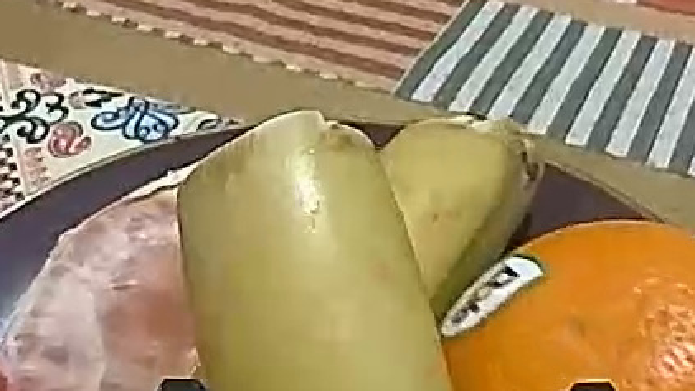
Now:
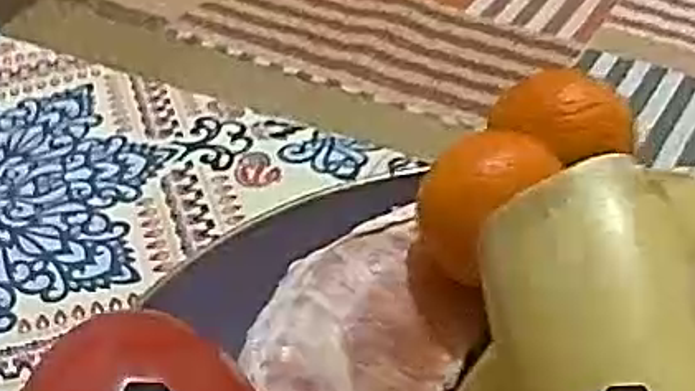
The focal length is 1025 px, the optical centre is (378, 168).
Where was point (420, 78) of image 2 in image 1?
[301, 35]
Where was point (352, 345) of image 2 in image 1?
[107, 315]
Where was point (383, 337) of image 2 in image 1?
[141, 305]
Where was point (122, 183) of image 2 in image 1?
out of view
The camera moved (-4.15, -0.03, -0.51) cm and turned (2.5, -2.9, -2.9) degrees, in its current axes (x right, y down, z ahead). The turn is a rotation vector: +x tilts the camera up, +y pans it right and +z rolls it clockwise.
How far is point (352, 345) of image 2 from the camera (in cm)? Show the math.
Same point in image 1: (107, 315)
Lens distortion: too large to triangulate
Estimated depth ~ 20.9 cm
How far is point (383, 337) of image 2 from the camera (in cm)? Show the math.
Same point in image 1: (141, 305)
Lens distortion: small
Without the rotation = (141, 305) rotated by (-2.5, 2.9, 2.9) degrees = (186, 338)
Shift in x = 186 - 383 = -197 px
Pixels from centre = 186 - 378 = -192 px
Depth = (focal length * move right - pixels from centre * move ahead) / shift = (1025 * (-4.15) - (-192) * (-0.51)) / (-197) = (-4253.75 - 97.92) / (-197) = -4351.67 / (-197) = 22.1 cm
